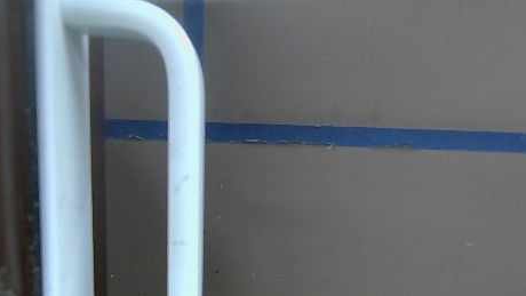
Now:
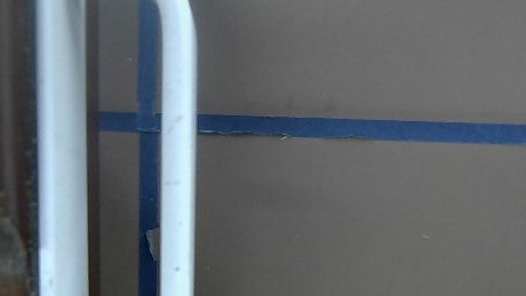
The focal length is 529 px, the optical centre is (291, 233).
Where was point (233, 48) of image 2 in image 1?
[279, 57]
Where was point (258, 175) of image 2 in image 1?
[304, 184]
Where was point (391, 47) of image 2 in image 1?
[438, 57]
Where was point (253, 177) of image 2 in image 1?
[298, 186]
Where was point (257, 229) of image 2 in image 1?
[302, 237]
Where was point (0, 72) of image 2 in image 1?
moved
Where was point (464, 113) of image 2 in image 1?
[509, 123]
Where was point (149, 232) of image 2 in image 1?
hidden
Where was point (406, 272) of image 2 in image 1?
[448, 279]
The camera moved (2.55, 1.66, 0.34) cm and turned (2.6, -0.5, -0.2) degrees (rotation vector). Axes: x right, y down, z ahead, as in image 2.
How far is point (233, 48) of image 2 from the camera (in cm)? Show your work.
Match in image 1: (279, 57)
Lens distortion: small
Without the rotation = (279, 57) rotated by (-2.6, 0.5, 0.2) degrees = (284, 83)
Disparity in x = 284 - 233 = 51 px
Pixels from centre = 284 - 291 = -7 px
Depth = (focal length * move right - pixels from centre * move ahead) / disparity = (529 * 2.55 - (-7) * 0.34) / 51 = (1348.95 - (-2.38)) / 51 = 1351.33 / 51 = 26.5 cm
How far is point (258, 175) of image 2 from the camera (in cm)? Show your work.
Match in image 1: (304, 184)
Lens distortion: small
Without the rotation = (304, 184) rotated by (-2.6, 0.5, 0.2) degrees = (309, 208)
Disparity in x = 309 - 258 = 51 px
Pixels from centre = 309 - 291 = 18 px
Depth = (focal length * move right - pixels from centre * move ahead) / disparity = (529 * 2.55 - 18 * 0.34) / 51 = (1348.95 - 6.12) / 51 = 1342.83 / 51 = 26.3 cm
